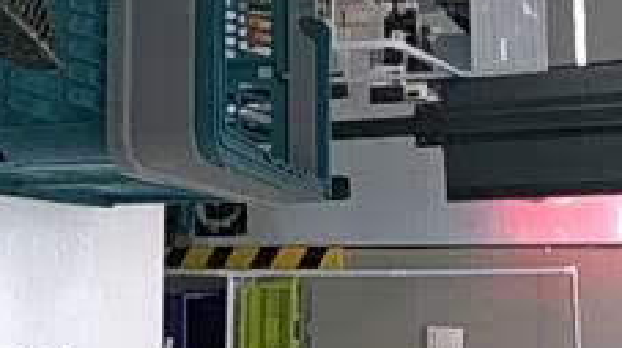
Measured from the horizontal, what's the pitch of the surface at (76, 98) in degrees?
86

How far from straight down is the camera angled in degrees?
78

